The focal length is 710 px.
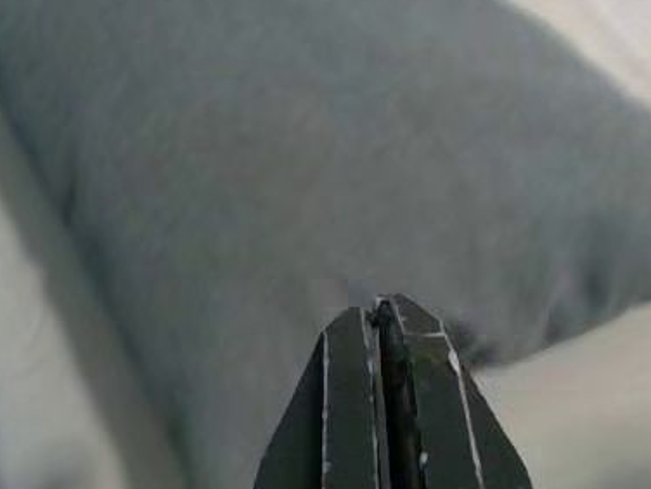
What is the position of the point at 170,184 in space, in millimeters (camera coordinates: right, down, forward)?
(-58, -22, 262)

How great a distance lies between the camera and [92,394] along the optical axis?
32.5cm

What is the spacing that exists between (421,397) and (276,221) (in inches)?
6.59

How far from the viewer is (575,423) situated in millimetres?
301

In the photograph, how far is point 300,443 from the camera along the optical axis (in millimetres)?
76

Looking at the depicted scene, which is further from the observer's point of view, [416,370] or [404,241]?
[404,241]

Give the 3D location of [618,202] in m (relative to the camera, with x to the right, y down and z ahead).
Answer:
(0.106, -0.015, 0.254)

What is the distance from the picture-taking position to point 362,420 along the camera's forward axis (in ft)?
0.249

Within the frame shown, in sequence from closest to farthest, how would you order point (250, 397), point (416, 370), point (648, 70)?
1. point (416, 370)
2. point (250, 397)
3. point (648, 70)

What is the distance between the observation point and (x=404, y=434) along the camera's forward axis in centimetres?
7.6

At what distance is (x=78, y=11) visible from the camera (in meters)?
0.314

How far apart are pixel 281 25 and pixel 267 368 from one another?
13.1 centimetres

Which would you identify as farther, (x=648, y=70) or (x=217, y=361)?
(x=648, y=70)

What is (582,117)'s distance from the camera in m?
0.261

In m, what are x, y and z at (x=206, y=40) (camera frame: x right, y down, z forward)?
(-0.047, -0.080, 0.275)

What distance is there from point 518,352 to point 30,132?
230 millimetres

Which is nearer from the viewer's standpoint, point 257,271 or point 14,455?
point 257,271

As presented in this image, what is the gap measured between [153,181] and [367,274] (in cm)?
9.3

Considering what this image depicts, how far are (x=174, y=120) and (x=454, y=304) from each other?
0.126m

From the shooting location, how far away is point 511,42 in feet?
0.910

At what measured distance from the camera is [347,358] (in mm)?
85

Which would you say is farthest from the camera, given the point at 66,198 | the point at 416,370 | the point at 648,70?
the point at 648,70

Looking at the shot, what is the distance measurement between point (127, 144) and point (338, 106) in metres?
0.087
